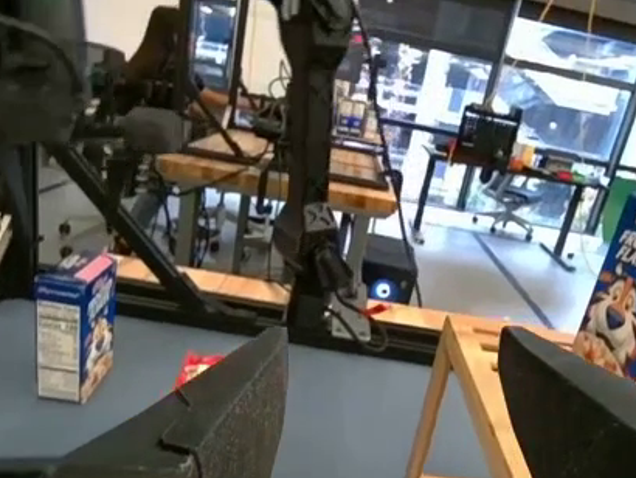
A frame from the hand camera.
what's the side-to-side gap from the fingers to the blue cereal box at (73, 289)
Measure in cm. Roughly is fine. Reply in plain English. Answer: Something like 25 cm to the left.
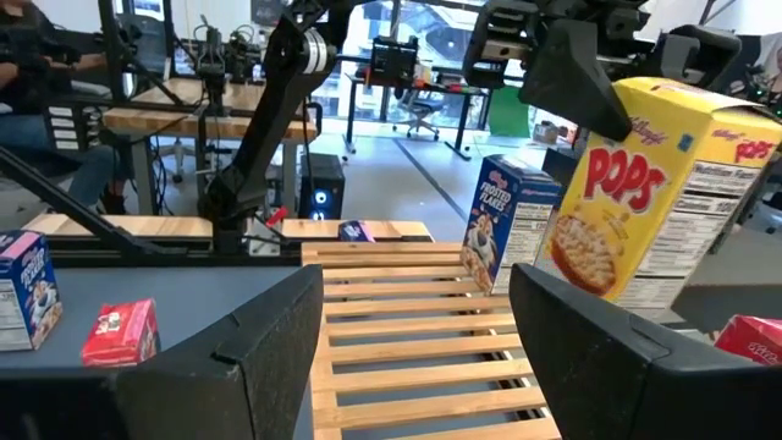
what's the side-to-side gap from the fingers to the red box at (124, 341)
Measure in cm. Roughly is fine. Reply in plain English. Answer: Something like 24 cm to the left.
